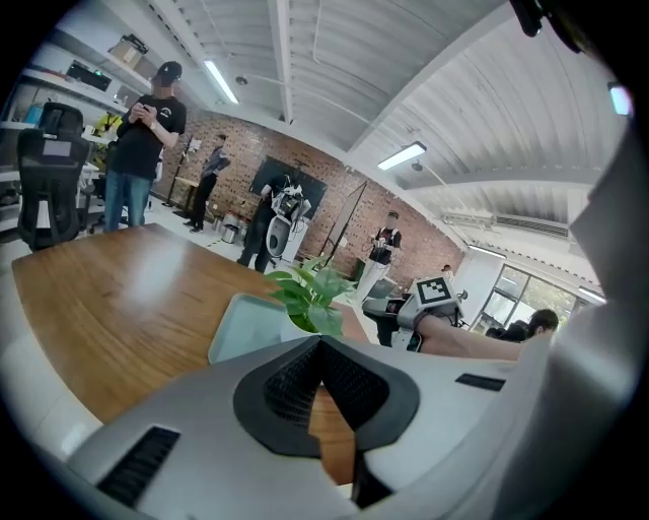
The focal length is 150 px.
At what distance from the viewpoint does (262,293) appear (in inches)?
19.47

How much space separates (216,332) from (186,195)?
3.964 metres

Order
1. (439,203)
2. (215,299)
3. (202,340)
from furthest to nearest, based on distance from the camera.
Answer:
(439,203)
(215,299)
(202,340)

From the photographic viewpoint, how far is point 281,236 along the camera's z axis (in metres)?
1.744

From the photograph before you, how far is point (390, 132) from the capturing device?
2028 millimetres

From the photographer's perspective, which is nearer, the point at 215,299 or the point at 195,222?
the point at 215,299

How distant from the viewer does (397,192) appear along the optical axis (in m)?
3.505

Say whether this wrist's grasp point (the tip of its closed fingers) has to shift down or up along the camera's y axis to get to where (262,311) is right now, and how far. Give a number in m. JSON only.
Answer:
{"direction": "down", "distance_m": 0.101}

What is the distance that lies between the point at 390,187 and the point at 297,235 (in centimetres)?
261.0

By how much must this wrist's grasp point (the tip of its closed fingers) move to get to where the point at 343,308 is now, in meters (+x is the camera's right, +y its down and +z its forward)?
(0.088, 0.174, 0.554)

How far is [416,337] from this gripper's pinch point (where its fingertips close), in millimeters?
192

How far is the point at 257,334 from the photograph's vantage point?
0.327m

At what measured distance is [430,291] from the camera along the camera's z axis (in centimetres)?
22.1

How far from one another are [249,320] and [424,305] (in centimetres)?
38.6

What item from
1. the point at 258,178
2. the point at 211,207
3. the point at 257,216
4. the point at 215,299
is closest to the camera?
the point at 215,299

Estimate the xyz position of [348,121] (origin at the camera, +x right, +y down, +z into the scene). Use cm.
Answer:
(48.4, -249.5, 223.6)

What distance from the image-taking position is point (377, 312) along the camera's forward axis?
277mm

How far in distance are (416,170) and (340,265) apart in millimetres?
2585

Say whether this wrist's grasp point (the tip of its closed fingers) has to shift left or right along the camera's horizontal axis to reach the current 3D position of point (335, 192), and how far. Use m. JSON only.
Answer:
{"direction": "right", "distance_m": 0.292}

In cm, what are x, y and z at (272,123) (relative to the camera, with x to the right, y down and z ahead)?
(-108.5, -294.3, 263.2)

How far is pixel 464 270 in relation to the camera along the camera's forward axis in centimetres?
419.2

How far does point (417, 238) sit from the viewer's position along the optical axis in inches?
154.39

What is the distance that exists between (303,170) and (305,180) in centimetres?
83.2

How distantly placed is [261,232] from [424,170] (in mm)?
3311

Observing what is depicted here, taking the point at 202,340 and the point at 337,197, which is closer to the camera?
the point at 202,340

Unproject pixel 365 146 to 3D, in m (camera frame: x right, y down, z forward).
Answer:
(0.925, -2.349, 2.765)

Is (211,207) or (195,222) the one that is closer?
(195,222)
